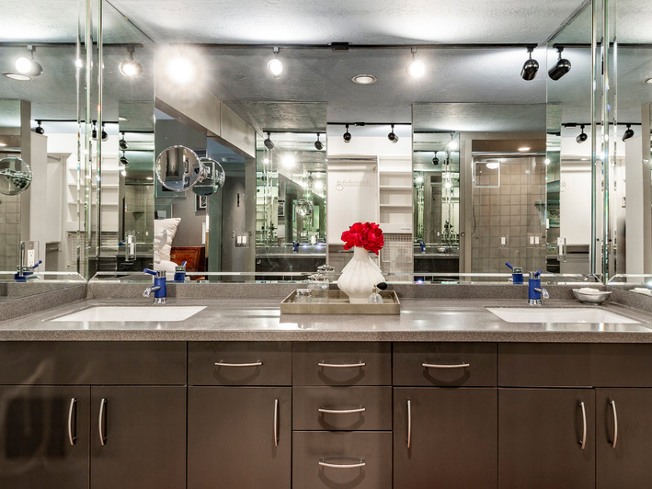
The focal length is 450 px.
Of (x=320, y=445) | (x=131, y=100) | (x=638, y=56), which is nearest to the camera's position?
(x=320, y=445)

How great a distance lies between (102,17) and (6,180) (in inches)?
39.8

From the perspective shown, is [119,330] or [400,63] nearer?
[119,330]

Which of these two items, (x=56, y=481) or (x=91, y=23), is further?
(x=91, y=23)

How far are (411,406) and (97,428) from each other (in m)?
1.14

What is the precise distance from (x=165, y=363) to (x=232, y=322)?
28 centimetres

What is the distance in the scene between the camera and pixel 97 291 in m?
2.44

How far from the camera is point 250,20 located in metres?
2.31

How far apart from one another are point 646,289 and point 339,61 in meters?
1.87

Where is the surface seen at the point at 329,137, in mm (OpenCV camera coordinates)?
(24, -586, 2442)

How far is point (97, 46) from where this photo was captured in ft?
7.92

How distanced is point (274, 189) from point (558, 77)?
5.38 feet

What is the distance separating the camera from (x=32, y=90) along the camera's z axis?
216 cm

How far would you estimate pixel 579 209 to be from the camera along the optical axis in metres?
2.33

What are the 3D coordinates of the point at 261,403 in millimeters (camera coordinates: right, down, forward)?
(-231, 576, 1671)

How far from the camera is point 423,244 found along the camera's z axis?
2.41 metres

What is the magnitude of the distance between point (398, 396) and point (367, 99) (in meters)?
1.55

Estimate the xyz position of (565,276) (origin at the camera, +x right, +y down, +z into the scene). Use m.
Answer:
(1.27, 0.17, 2.34)

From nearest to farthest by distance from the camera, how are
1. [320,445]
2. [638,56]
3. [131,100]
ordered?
[320,445]
[638,56]
[131,100]

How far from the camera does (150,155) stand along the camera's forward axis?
8.11 ft

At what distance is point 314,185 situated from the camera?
2434mm

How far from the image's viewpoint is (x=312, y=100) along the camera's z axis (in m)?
2.44
